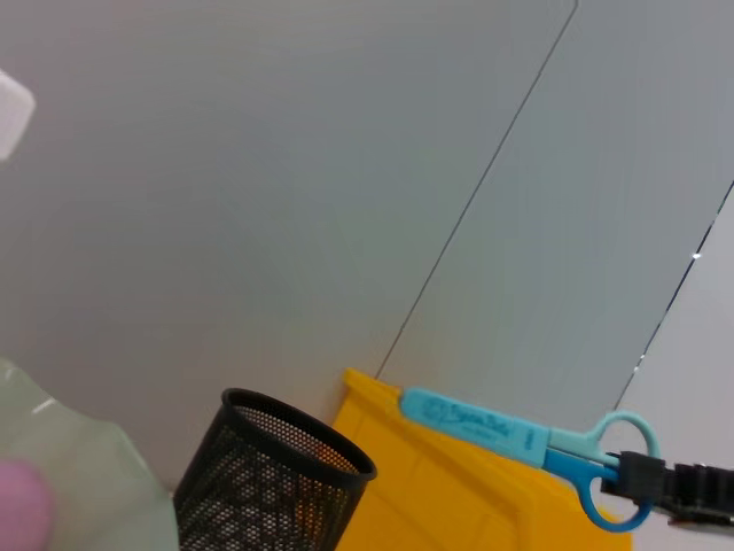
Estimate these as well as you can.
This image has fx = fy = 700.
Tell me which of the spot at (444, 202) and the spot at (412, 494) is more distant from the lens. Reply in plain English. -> I'd go with the spot at (444, 202).
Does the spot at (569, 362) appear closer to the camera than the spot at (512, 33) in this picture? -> No
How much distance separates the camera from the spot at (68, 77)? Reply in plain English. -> Estimated at 0.35m.
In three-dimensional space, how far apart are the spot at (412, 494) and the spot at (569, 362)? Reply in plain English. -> Roughly 0.33m in a straight line.
